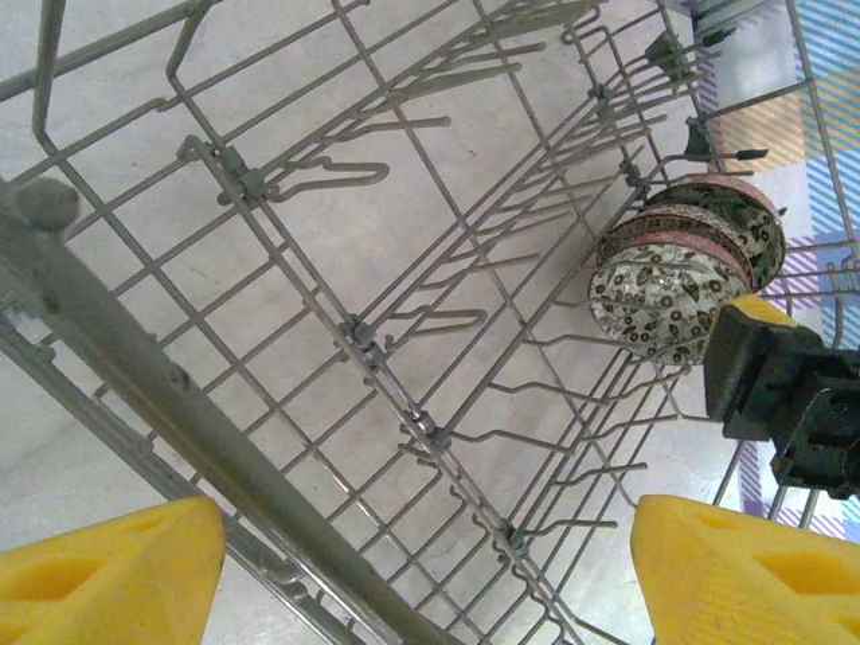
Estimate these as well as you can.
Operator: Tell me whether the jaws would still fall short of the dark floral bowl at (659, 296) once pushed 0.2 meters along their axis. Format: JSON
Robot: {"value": true}
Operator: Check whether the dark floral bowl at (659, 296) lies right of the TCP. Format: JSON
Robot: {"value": true}
